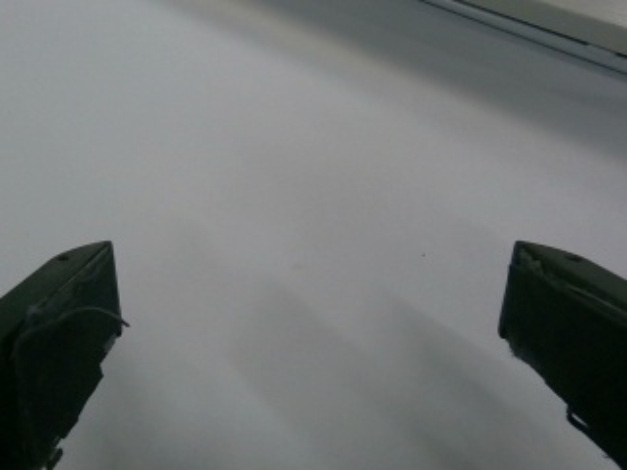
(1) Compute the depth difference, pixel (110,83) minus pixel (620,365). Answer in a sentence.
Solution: Pixel (110,83) is farther from the camera than pixel (620,365) by 114 millimeters.
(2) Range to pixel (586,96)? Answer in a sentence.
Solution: The z-distance from the camera to pixel (586,96) is 170 millimeters.
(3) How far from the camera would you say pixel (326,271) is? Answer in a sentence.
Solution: Pixel (326,271) lies at roughly 139 millimeters from the camera.
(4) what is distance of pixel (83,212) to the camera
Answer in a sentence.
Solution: The distance between the lens and pixel (83,212) is 151 millimeters.
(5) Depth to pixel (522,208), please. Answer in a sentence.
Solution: Pixel (522,208) appears at a camera distance of 149 millimeters.
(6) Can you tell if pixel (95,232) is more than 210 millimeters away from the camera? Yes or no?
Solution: no
